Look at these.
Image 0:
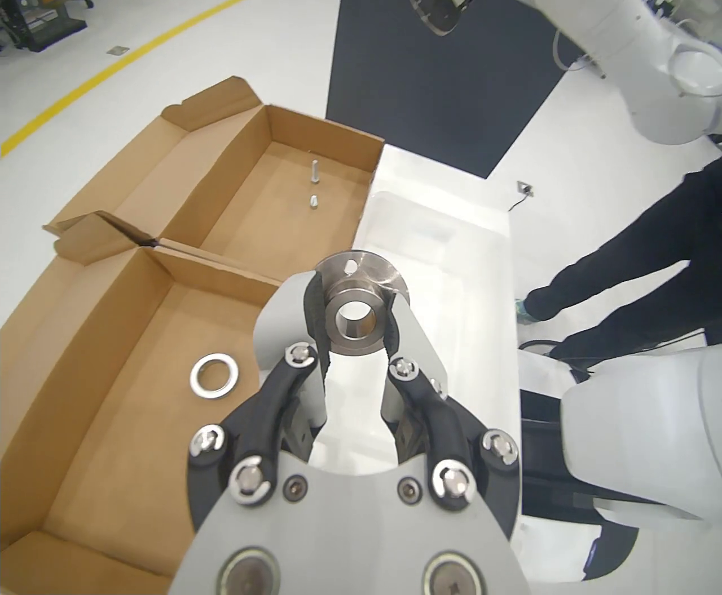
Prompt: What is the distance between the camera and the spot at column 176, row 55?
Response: I'd estimate 173.5 cm.

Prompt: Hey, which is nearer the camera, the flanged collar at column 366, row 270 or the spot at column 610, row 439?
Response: It looks like the flanged collar at column 366, row 270 is nearer.

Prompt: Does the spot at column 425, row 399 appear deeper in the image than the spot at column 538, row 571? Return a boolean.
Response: False

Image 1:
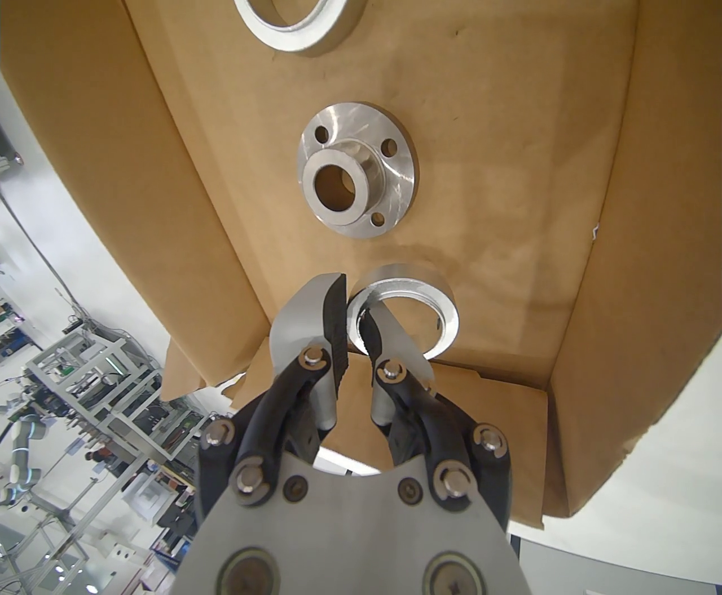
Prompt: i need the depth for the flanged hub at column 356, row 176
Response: Looks like 9.9 cm.

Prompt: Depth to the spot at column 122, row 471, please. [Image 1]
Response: The camera is 327.9 cm from the spot at column 122, row 471.

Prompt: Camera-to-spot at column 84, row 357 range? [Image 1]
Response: Close to 287.7 cm.

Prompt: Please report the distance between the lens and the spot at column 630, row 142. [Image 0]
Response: About 275.6 cm.

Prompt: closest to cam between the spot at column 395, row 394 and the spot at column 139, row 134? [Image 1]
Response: The spot at column 395, row 394 is closer.

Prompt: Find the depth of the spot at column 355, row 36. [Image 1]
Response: Its depth is about 9.0 cm.

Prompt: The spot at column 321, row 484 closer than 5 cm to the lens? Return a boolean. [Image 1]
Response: False

